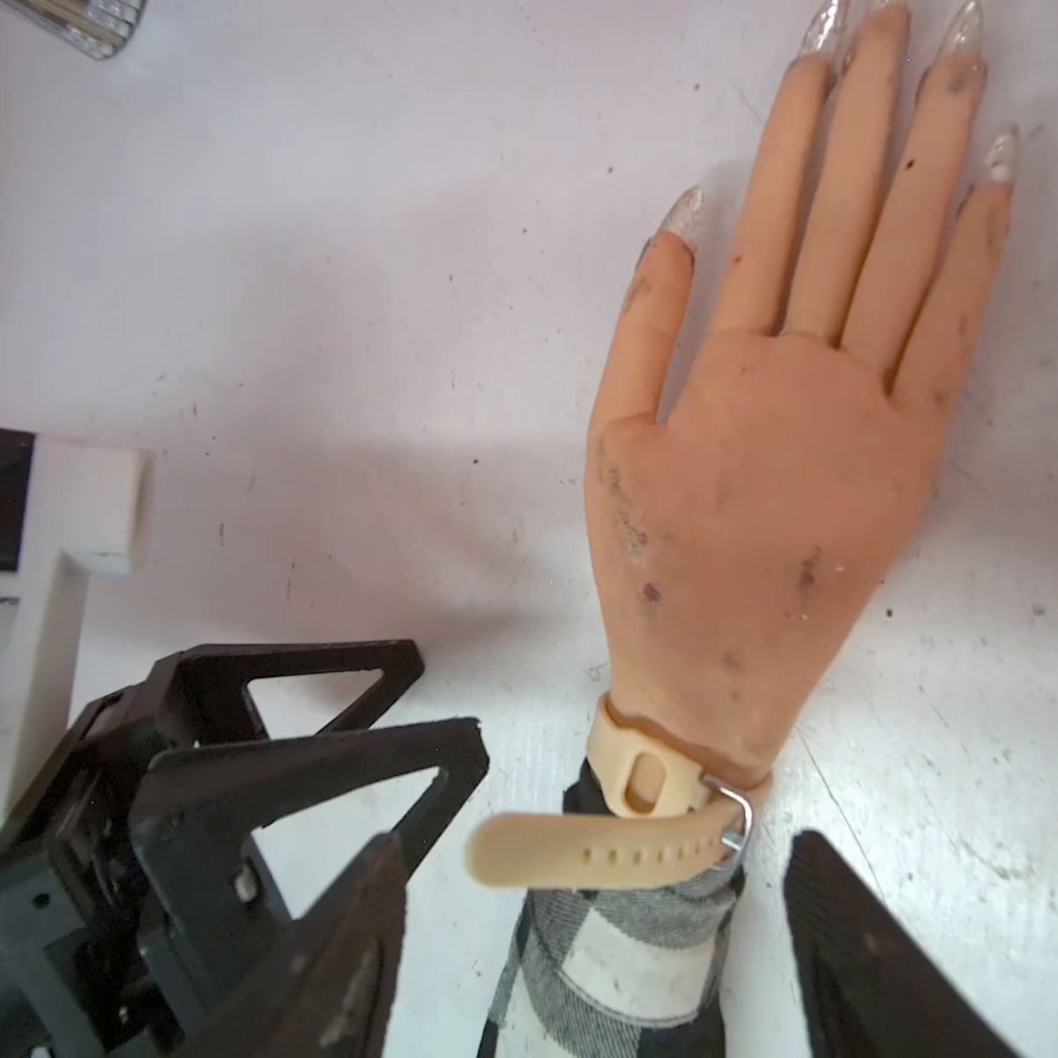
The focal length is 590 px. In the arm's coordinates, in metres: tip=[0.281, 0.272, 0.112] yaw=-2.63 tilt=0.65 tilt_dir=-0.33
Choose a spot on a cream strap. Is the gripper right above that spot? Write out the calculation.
Cream strap: pixel (630, 850)
Where the gripper would land: (729, 739)
Offset right in the picture ~ -0.014 m
Offset up in the picture ~ -0.016 m
Picture right, in the arm's axes = (cos(yaw), sin(yaw)) = (cos(-2.63), sin(-2.63)) = (-0.872, -0.490)
Picture up, in the arm's axes = (-sin(yaw), cos(yaw)) = (0.490, -0.872)
Move = offset right * picture right + offset up * picture up = -0.014 * (-0.872, -0.490) + (-0.016) * (0.490, -0.872) = (0.004, 0.021) m
New position = tip + move = (0.281, 0.272) + (0.004, 0.021) = (0.285, 0.293) m
Length of the move = sqrt(0.004**2 + 0.021**2) = 0.021 m
Lined up (within 0.02 m)? 0.021 >= 0.02, so no
